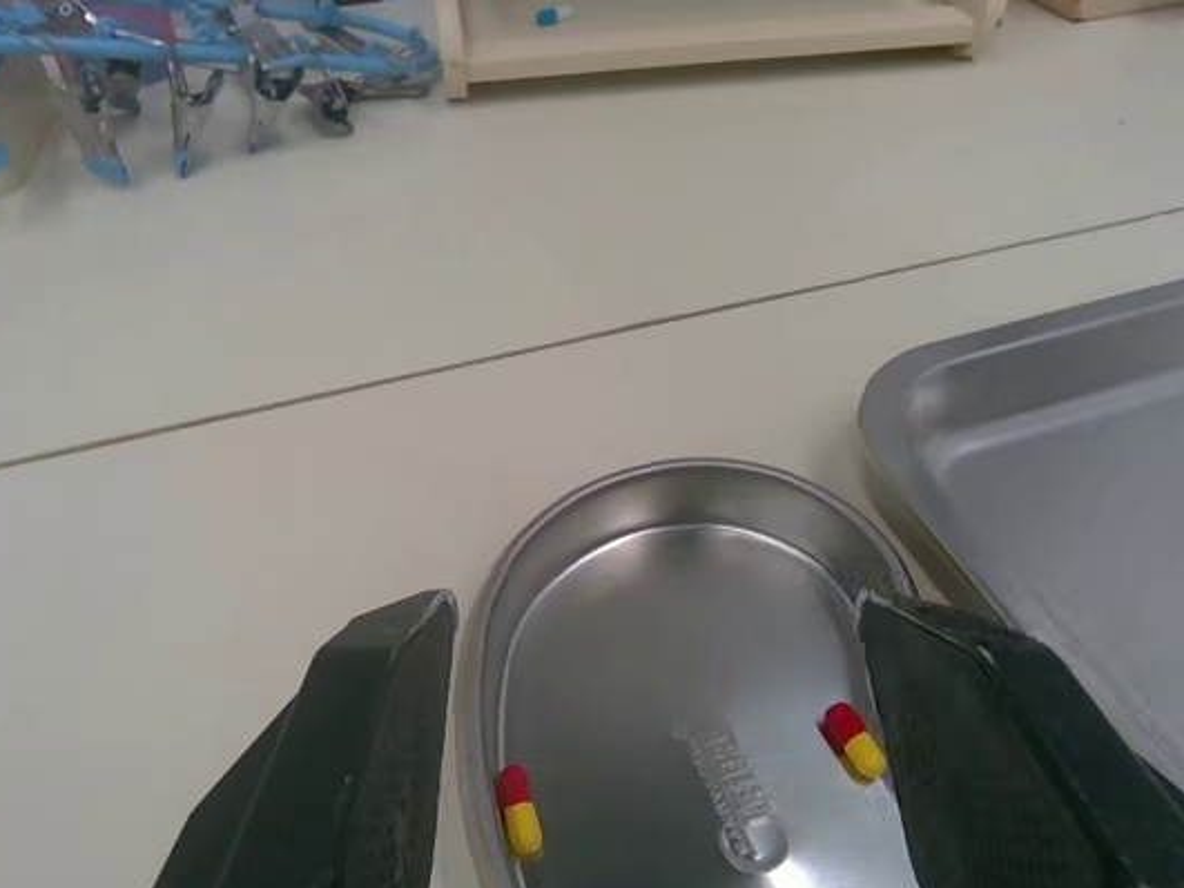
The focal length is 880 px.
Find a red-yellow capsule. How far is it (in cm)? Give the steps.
Position in the image: (843, 730)
Endpoints: (830, 709), (877, 780)
Size in the image = √((877 − 830)² + (780 − 709)²) = 85 px
Physical size ≈ 1.9 cm
Depth = focal length × physical size ÷ size in the image = 880 × 1.9 ÷ 85 = 19.7 cm
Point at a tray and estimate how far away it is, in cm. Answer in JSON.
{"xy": [661, 641], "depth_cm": 23.1}
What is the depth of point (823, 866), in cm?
19.3
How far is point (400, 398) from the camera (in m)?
0.303
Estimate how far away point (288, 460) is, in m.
0.284
